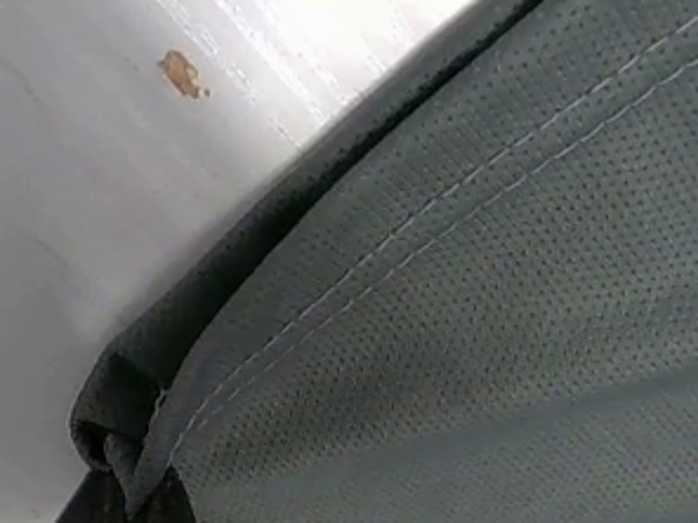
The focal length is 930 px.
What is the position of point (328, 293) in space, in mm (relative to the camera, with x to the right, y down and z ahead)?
(-3, 4, 128)

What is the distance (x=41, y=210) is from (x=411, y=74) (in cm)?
4.8

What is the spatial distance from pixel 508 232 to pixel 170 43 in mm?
51

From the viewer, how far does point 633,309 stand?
0.14m

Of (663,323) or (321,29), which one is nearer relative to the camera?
(321,29)

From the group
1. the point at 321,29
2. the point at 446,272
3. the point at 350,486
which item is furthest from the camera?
the point at 350,486

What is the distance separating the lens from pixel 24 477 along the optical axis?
0.14 meters

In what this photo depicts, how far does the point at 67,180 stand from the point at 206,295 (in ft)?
0.08

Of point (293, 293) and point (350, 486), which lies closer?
point (293, 293)

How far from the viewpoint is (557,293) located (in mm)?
137

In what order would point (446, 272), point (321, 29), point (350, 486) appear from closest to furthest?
point (321, 29)
point (446, 272)
point (350, 486)

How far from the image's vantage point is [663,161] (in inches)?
5.05

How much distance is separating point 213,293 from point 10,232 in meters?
0.03

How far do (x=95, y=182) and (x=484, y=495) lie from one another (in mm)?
89

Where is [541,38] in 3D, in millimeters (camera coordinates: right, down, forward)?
(21, -25, 115)

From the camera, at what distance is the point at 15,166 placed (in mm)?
110

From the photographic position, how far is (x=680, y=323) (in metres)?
0.14

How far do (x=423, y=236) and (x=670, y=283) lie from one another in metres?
0.04

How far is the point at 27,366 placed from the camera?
0.13m

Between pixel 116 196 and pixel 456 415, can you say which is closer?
pixel 116 196

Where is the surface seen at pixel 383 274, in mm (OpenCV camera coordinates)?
(4, 2, 128)

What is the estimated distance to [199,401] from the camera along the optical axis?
131 millimetres

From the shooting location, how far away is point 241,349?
0.13 m
